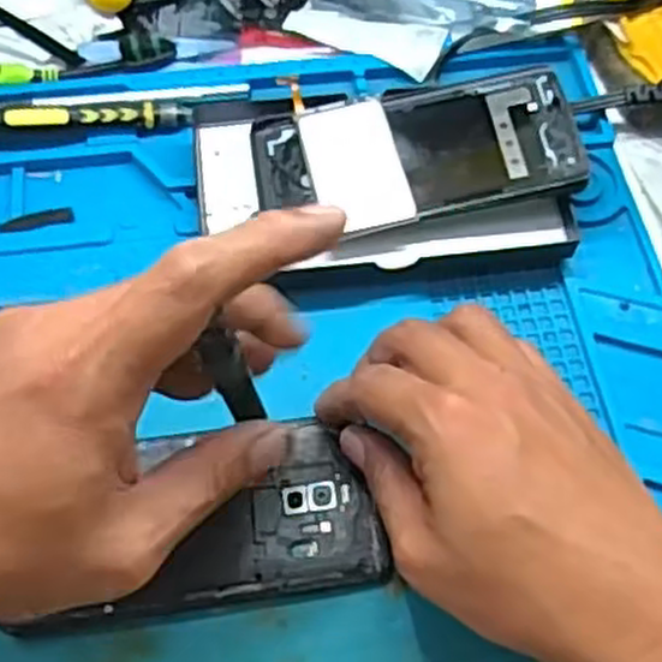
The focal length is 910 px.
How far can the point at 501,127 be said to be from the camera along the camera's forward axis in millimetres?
447

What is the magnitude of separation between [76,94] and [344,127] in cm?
14.6

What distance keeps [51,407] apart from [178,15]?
338 mm

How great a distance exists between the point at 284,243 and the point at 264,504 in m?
0.155

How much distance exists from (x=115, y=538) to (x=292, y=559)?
0.380 feet

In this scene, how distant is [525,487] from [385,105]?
0.234 meters

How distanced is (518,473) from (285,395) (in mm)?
135

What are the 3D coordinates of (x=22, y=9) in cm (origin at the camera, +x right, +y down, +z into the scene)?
(-17.7, -18.4, 51.7)

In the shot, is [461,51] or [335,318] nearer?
[335,318]

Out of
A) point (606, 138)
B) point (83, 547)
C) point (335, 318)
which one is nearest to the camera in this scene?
point (83, 547)

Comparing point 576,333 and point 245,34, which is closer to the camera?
point 576,333

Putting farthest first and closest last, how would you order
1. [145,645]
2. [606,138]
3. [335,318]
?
1. [606,138]
2. [335,318]
3. [145,645]

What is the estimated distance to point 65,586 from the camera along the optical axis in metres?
0.274

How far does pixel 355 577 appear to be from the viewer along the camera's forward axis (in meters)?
0.373

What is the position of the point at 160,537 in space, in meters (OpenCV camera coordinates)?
(-0.052, 0.063, 0.285)

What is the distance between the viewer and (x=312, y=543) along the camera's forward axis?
0.379m

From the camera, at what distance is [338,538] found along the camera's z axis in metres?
0.380

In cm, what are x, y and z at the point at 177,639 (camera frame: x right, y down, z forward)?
(-6.0, 12.1, 36.7)

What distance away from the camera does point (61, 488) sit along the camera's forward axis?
0.857 feet

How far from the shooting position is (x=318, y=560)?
0.376 meters

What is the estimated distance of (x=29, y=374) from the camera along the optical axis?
0.861ft

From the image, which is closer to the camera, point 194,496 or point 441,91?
point 194,496

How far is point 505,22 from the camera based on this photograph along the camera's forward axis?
0.493m
